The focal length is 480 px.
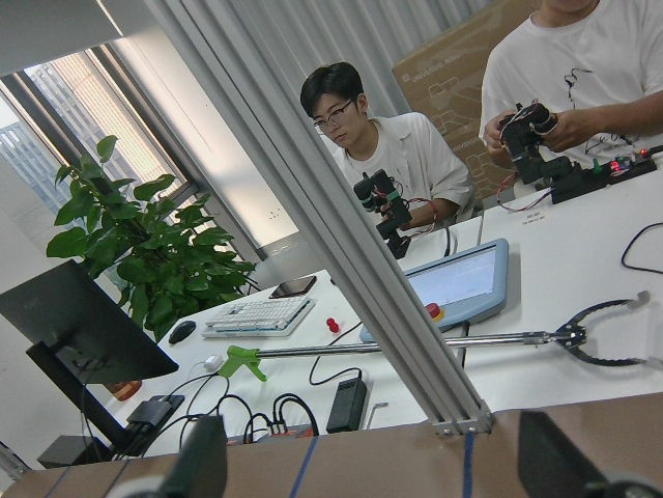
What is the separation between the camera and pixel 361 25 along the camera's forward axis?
122.53 inches

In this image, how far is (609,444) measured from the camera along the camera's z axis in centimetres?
46.1

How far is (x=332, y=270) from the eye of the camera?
48.4cm

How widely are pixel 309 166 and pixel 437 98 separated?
8.359 feet

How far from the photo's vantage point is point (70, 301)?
1006 millimetres

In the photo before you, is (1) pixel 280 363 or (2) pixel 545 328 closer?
(2) pixel 545 328

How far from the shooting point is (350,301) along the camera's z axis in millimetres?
498

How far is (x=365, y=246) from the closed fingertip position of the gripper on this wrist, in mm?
304

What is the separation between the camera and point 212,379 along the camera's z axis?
121.5cm

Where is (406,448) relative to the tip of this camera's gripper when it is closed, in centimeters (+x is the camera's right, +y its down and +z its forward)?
(7.8, 18.8, 43.3)

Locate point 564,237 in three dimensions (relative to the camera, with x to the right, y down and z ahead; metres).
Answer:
(0.437, -0.023, 0.913)

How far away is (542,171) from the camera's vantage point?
1025 millimetres

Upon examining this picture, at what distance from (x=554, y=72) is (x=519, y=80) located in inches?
3.66

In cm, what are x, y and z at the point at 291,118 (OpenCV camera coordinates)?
(-3.6, -11.1, 41.2)

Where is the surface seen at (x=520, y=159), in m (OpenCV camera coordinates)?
(0.406, -0.195, 1.047)

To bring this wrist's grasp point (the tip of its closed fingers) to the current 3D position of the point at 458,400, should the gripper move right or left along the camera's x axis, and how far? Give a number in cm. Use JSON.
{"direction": "right", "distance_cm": 12.7}

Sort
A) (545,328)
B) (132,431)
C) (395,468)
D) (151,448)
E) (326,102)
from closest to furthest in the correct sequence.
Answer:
(395,468)
(545,328)
(151,448)
(132,431)
(326,102)

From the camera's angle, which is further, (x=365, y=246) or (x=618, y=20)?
(x=618, y=20)

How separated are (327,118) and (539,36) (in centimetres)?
62.5

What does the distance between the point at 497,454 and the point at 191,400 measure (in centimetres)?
86.3

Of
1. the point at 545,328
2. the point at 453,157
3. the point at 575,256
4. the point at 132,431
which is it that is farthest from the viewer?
the point at 453,157

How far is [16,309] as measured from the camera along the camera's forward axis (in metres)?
1.13

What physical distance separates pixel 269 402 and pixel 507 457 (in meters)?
0.58

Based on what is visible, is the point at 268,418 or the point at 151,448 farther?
the point at 151,448

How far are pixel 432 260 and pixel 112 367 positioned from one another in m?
0.78

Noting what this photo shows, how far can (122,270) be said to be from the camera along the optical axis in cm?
289.6

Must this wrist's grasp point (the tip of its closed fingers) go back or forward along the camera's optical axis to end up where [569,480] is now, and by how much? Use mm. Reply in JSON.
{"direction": "back", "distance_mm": 47}
